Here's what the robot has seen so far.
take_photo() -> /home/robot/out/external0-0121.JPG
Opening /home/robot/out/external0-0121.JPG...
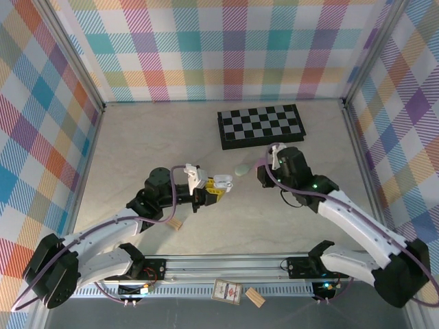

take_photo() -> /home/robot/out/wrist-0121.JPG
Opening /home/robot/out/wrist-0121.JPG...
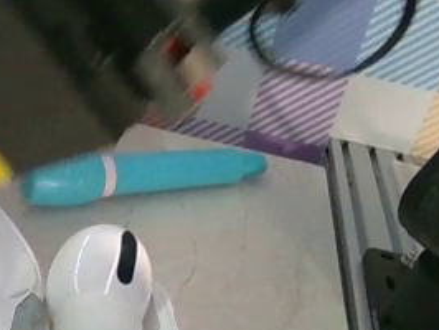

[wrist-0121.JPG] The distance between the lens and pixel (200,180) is fifty-eight centimetres.
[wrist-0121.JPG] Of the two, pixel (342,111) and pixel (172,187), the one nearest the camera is pixel (172,187).
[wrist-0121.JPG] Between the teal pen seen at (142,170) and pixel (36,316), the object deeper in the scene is the teal pen seen at (142,170).
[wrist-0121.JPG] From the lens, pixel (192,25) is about eighteen centimetres away.
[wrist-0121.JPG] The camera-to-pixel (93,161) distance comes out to fifty-one centimetres.
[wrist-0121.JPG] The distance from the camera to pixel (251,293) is forty-eight centimetres.
